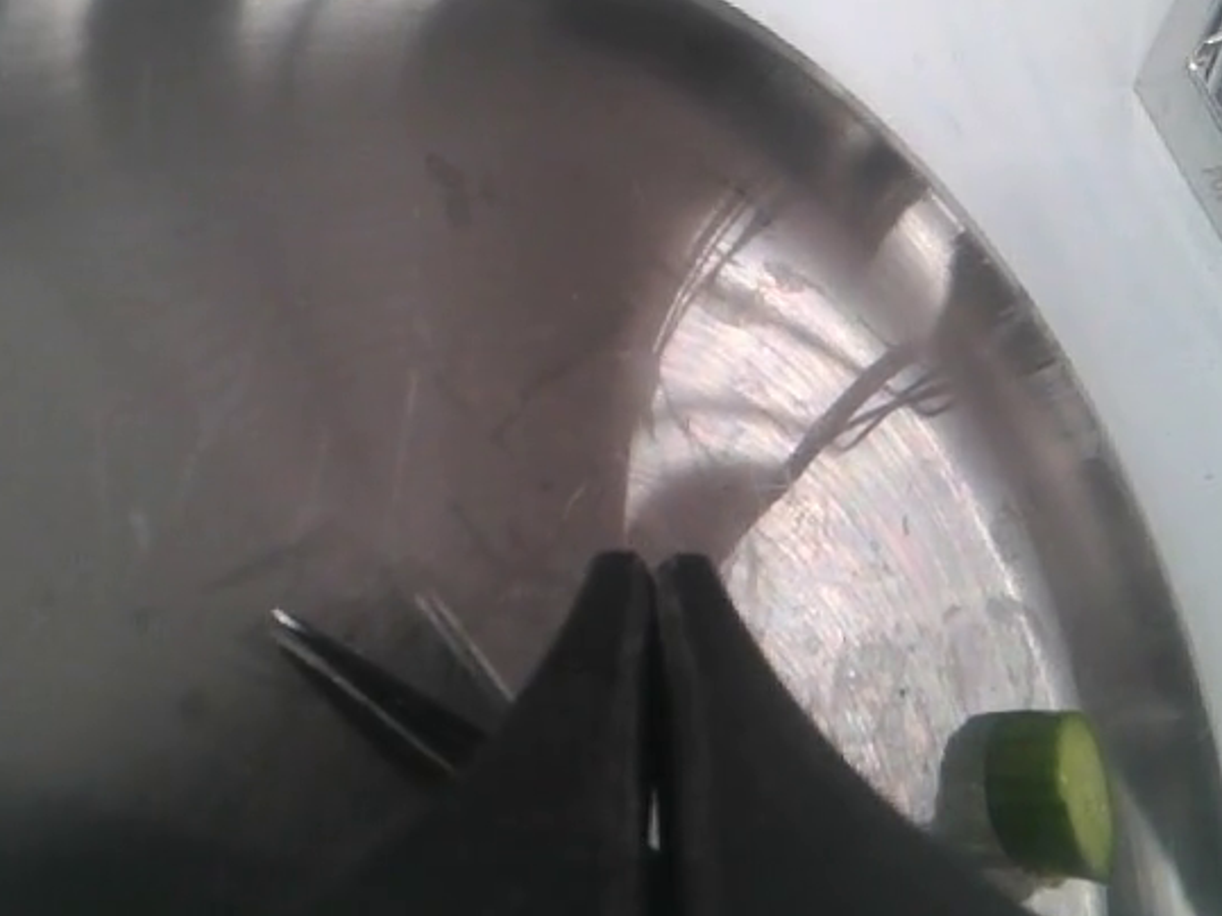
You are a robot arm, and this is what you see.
The true width of the green vegetable seen at (1046,787) is 2 cm.
